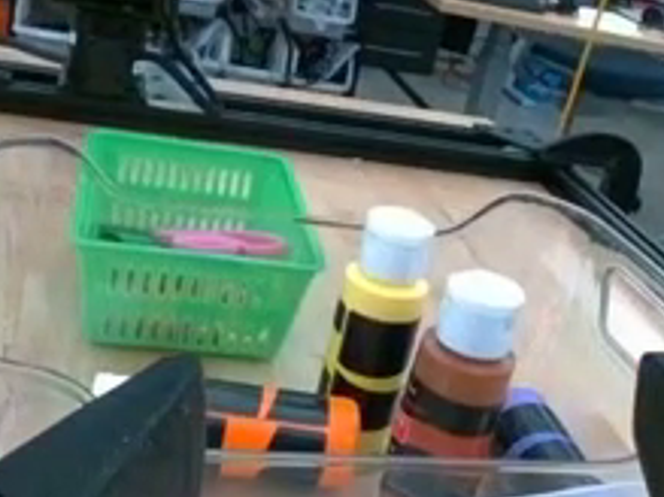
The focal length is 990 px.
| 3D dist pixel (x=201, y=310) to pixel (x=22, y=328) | 85 mm |
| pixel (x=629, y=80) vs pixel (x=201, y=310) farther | pixel (x=629, y=80) |
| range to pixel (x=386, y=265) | 374 mm |
